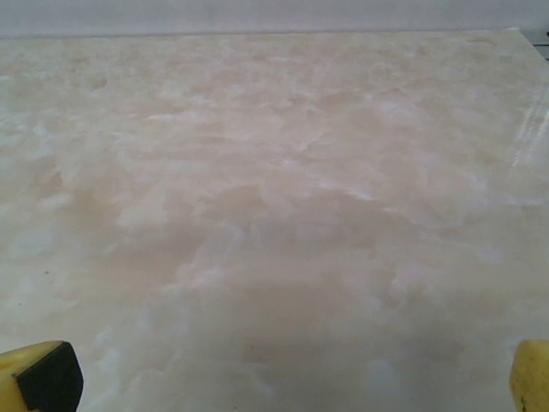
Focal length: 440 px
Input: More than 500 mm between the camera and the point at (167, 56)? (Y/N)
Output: N
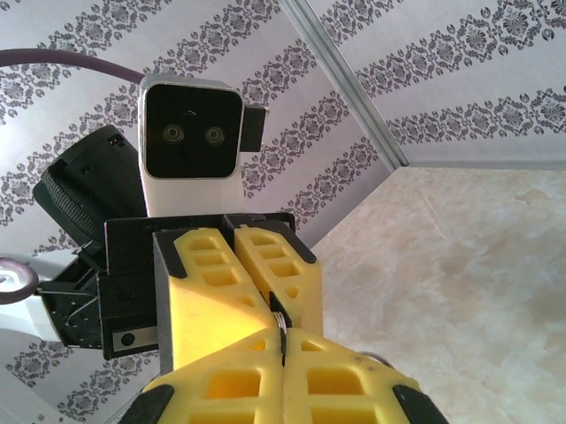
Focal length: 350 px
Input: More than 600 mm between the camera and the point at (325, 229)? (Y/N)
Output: Y
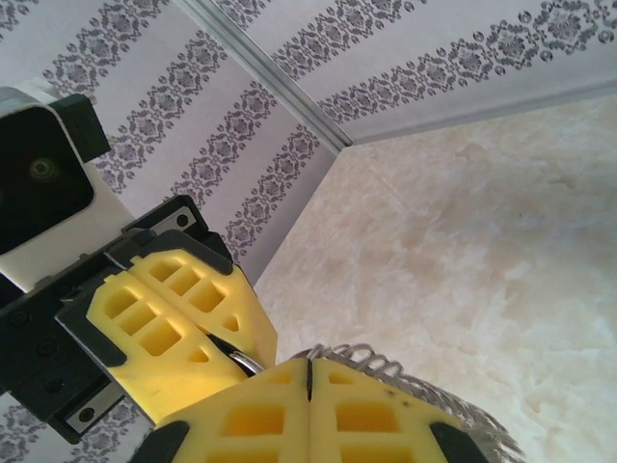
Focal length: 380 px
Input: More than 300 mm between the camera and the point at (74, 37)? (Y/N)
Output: Y
